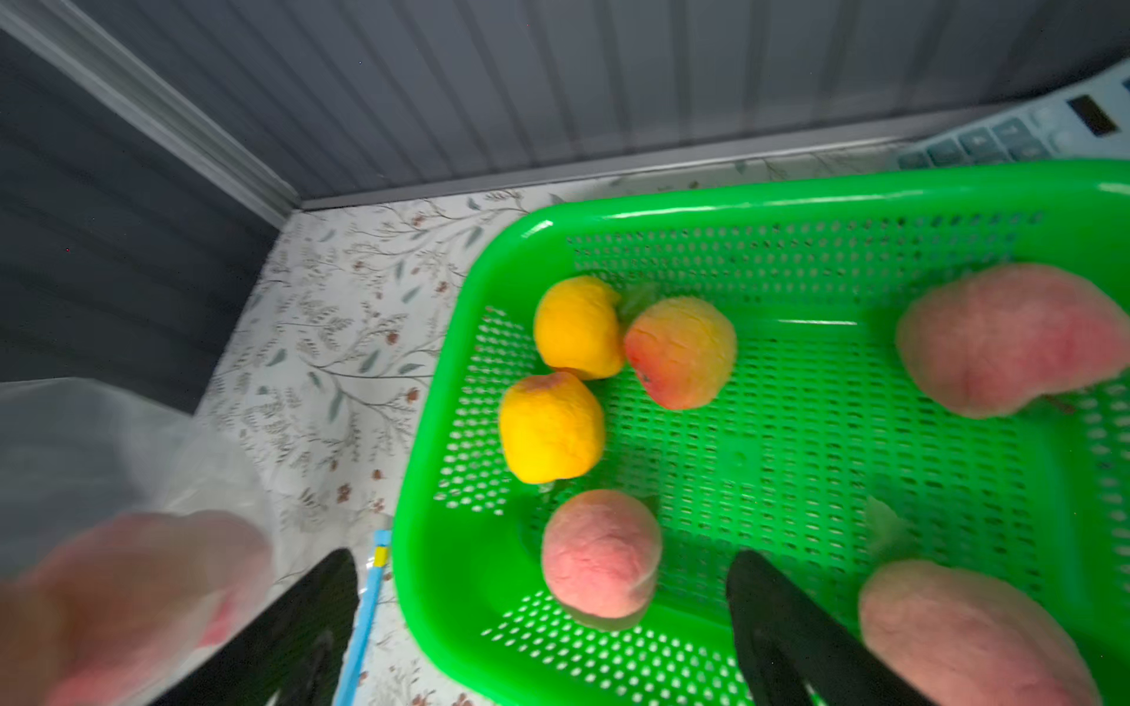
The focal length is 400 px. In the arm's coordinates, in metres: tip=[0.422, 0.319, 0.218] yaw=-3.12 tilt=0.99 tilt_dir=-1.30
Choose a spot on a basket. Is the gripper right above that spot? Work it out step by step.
Basket: pixel (810, 258)
Where the gripper would land: (638, 571)
Gap right in the picture ≈ 0.117 m
Gap up in the picture ≈ 0.159 m
Picture right, in the arm's axes = (cos(yaw), sin(yaw)) = (cos(-3.12), sin(-3.12)) = (-1.000, -0.022)
Picture up, in the arm's axes = (-sin(yaw), cos(yaw)) = (0.022, -1.000)
Move = gap right × picture right + gap up × picture up = 0.117 × (-1.000, -0.022) + 0.159 × (0.022, -1.000) = (-0.114, -0.162) m
New position = tip + move = (0.422, 0.319) + (-0.114, -0.162) = (0.308, 0.157) m
Length of the move = √((-0.114)² + (-0.162)²) = 0.198 m
Lined up (within 0.02 m)? 0.198 ≥ 0.02, so no
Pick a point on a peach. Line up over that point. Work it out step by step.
Peach: pixel (680, 342)
Where the gripper would land: (638, 571)
Gap right in the picture ≈ 0.036 m
Gap up in the picture ≈ 0.105 m
Picture right, in the arm's axes = (cos(yaw), sin(yaw)) = (cos(-3.12), sin(-3.12)) = (-1.000, -0.022)
Picture up, in the arm's axes = (-sin(yaw), cos(yaw)) = (0.022, -1.000)
Move = gap right × picture right + gap up × picture up = 0.036 × (-1.000, -0.022) + 0.105 × (0.022, -1.000) = (-0.034, -0.106) m
New position = tip + move = (0.422, 0.319) + (-0.034, -0.106) = (0.388, 0.213) m
Length of the move = √((-0.034)² + (-0.106)²) = 0.111 m
Lined up to begin with (within 0.02 m)? 0.111 ≥ 0.02, so no
